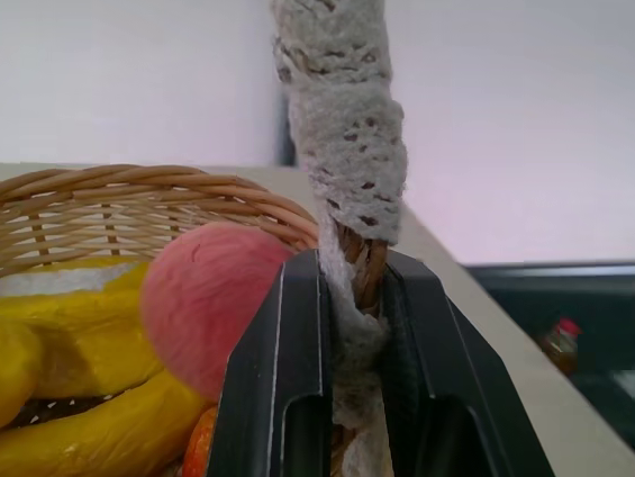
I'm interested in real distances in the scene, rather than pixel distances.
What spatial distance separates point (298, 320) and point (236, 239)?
0.087m

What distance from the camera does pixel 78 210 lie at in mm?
221

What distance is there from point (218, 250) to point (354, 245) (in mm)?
80

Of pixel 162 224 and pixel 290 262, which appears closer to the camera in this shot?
pixel 290 262

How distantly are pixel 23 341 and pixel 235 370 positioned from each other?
145mm

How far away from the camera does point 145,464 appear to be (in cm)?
16.6

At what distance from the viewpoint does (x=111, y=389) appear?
192 millimetres

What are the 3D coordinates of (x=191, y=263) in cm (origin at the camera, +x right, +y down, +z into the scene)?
(-4.0, 0.8, 14.0)

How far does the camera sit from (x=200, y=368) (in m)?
0.144

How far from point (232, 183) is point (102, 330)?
0.093 m

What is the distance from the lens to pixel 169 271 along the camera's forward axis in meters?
0.143

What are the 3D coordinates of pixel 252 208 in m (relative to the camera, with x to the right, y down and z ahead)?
(-0.033, -0.015, 0.226)

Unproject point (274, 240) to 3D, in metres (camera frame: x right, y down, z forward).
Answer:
(-0.015, 0.001, 0.157)

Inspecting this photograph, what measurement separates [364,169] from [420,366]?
3.0cm

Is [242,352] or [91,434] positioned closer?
[242,352]

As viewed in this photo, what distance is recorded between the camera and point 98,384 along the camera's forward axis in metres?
0.190

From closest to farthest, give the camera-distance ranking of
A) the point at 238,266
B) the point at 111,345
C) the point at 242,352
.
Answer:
the point at 242,352
the point at 238,266
the point at 111,345

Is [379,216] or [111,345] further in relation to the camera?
[111,345]

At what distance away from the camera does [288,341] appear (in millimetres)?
61

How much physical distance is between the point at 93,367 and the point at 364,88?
0.594ft

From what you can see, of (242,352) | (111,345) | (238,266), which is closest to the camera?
(242,352)

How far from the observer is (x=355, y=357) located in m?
0.074

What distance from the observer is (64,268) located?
0.724 ft
